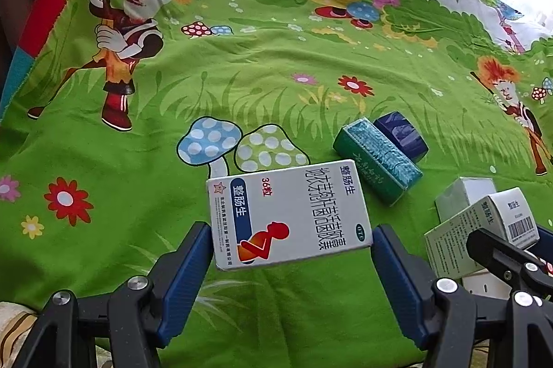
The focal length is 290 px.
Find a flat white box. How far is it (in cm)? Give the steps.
Location: (289, 218)
Edges: (211, 225), (365, 204)
Apparent span = sqrt((365 - 211)^2 + (225 - 204)^2) = 155 px
Physical span ≈ 6.5 cm
Depth = focal length * physical span / apparent span = 290 * 6.5 / 155 = 12.2 cm
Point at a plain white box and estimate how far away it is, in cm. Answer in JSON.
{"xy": [466, 194], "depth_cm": 18.9}
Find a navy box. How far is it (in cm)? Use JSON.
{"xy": [403, 136], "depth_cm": 23.5}
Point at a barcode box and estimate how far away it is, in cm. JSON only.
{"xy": [457, 241], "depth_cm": 15.9}
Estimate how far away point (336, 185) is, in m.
0.122
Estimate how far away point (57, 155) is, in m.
0.149
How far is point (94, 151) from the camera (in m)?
0.168
